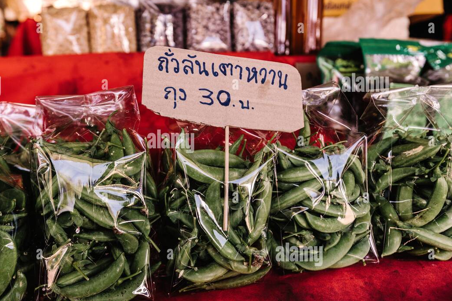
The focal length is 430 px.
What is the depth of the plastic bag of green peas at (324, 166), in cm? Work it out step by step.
Opposite edges: (307, 89), (325, 269)
Actual span ≈ 21.3 cm
Span in pixels = √((325 − 307)² + (269 − 89)²) = 181 px
Distance = focal length × actual span / span in pixels = 430 × 21.3 / 181 = 50.6 cm
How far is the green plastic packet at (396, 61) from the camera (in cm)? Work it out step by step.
Opposite edges: (362, 53), (426, 60)
Actual span ≈ 11.2 cm
Span in pixels = √((426 − 362)² + (60 − 53)²) = 64 px
Distance = focal length × actual span / span in pixels = 430 × 11.2 / 64 = 75.2 cm
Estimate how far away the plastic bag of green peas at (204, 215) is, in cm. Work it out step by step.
Opposite edges: (217, 129), (217, 289)
Actual span ≈ 17.7 cm
Span in pixels = 289 − 129 = 160 px
Distance = focal length × actual span / span in pixels = 430 × 17.7 / 160 = 47.6 cm
